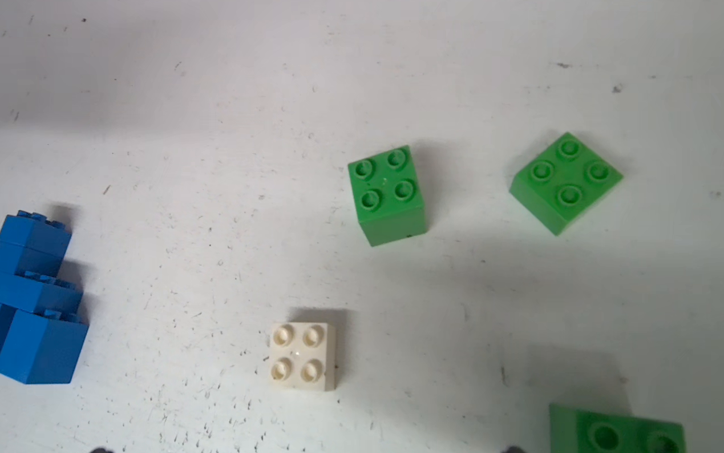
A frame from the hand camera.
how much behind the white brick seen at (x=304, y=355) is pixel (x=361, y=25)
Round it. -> It's 9 centimeters deeper.
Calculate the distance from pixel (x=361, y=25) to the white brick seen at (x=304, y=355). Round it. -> 21 centimeters
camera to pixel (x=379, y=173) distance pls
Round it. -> I'd say 20 centimeters.
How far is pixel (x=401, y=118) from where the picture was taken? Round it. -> Estimated at 25 centimeters.
